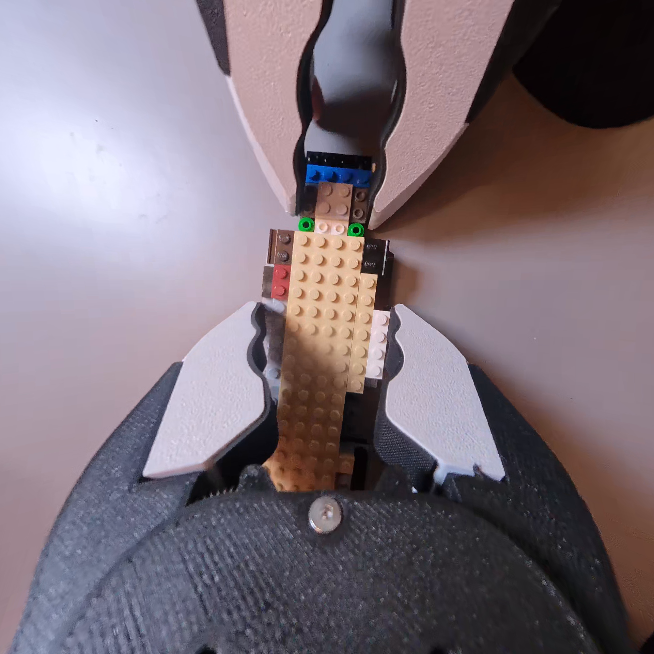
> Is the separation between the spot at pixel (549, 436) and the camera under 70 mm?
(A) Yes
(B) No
(B)
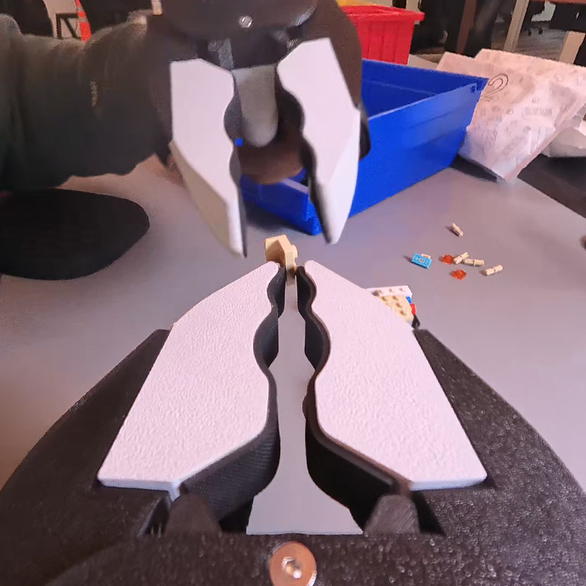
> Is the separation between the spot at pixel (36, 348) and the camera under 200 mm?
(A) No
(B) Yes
(A)
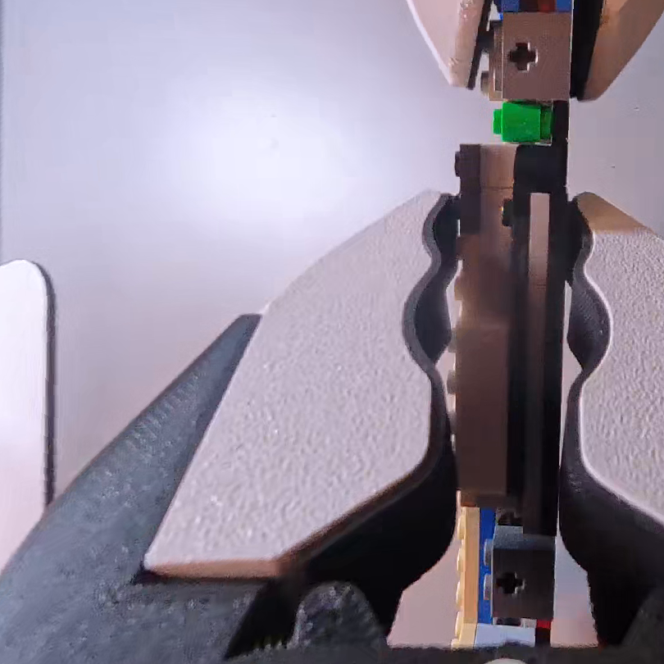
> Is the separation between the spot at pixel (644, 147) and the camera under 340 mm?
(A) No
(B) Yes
(B)
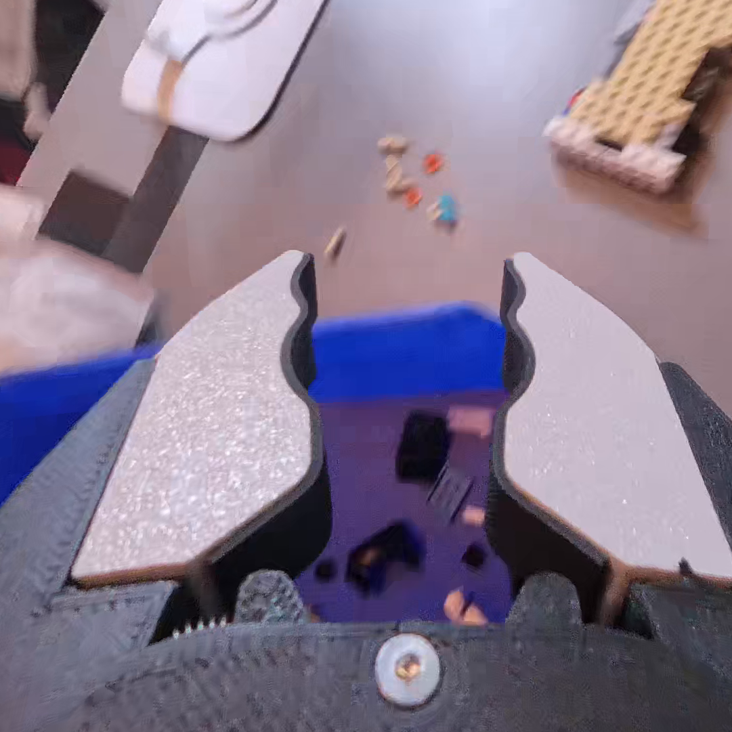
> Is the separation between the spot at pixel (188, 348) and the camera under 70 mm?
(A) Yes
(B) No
(B)
